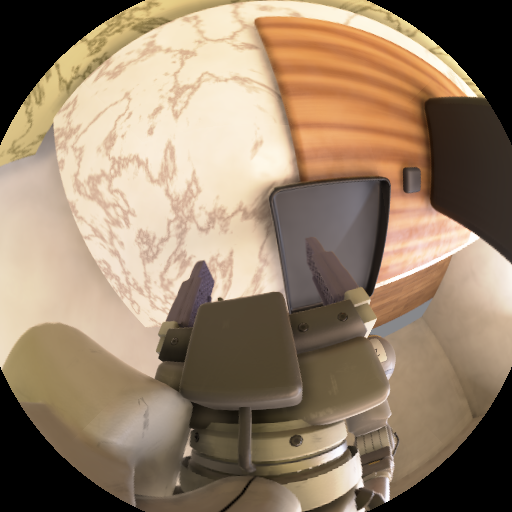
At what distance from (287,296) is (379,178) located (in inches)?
9.83

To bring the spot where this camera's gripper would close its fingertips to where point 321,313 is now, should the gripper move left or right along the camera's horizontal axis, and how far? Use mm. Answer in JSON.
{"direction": "right", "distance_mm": 28}

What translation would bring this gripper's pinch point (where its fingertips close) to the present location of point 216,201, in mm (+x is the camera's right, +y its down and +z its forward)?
(-63, -91, 94)

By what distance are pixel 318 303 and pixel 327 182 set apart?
251mm

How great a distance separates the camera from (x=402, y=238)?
0.266m

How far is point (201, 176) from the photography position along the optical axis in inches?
9.04

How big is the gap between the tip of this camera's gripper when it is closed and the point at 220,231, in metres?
0.143

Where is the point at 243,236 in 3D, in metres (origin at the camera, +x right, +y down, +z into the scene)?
(-0.021, -0.033, 0.286)

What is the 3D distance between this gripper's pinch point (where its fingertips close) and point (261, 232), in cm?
13.3

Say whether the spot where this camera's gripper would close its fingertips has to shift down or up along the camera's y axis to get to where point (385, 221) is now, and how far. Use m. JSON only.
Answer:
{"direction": "up", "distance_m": 0.064}

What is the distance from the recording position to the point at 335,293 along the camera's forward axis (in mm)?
86

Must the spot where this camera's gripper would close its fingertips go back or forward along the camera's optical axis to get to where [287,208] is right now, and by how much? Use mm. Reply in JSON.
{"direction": "forward", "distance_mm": 74}

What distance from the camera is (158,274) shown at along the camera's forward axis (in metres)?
0.323

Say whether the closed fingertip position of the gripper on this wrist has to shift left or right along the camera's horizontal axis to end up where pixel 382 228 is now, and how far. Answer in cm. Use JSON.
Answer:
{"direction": "right", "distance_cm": 22.3}

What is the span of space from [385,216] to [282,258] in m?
0.195

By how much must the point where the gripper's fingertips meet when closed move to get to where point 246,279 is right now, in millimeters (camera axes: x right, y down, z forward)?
(-20, 42, 176)

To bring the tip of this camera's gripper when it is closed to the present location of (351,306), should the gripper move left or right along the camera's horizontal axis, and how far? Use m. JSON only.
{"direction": "right", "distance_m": 0.042}

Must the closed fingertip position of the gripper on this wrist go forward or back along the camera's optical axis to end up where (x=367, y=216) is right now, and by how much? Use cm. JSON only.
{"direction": "forward", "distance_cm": 8.0}

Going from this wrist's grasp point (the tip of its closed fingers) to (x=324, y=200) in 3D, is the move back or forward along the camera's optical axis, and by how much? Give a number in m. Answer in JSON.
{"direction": "forward", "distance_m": 0.067}

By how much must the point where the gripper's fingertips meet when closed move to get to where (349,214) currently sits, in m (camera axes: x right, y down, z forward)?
(0.150, -0.072, 0.078)
